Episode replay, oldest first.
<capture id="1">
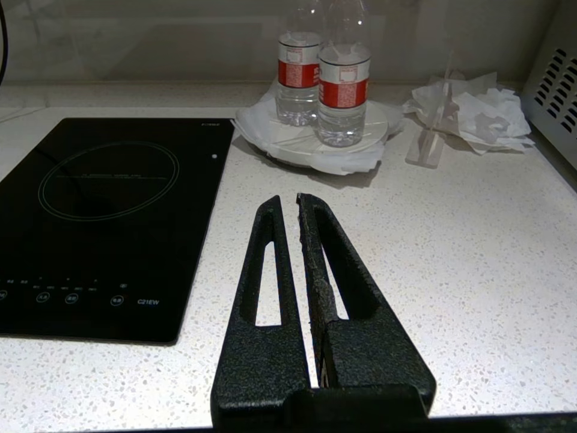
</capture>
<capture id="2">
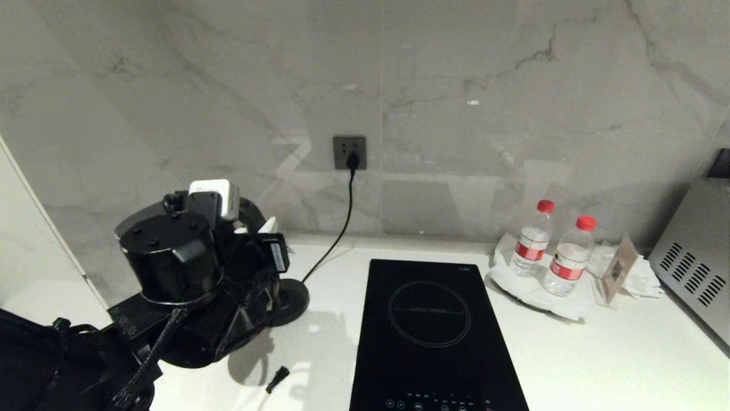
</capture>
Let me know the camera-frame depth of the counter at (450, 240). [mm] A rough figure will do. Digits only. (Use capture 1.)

450

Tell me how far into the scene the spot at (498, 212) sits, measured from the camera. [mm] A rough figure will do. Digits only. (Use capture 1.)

488

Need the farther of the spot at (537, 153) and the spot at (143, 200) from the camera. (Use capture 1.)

spot at (537, 153)

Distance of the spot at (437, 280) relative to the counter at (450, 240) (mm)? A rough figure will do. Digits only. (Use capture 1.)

65

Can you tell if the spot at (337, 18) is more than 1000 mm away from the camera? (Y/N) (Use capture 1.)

N

